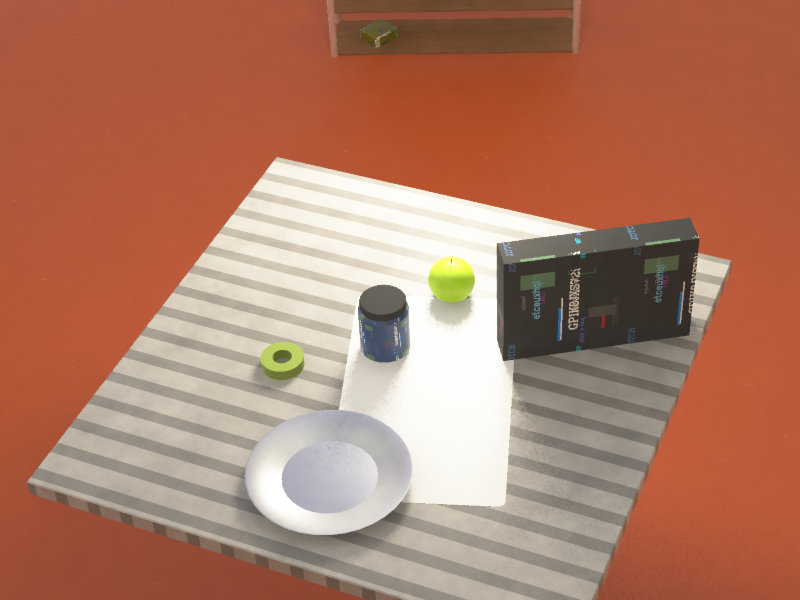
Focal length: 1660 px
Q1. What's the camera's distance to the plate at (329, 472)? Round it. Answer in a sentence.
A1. I'd say 2.5 m.

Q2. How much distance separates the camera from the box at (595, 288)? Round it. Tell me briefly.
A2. Somewhere near 2.6 m.

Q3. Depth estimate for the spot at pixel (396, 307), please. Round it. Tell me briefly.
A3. 2.7 m.

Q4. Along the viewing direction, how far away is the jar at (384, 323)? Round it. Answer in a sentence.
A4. It's about 2.7 m away.

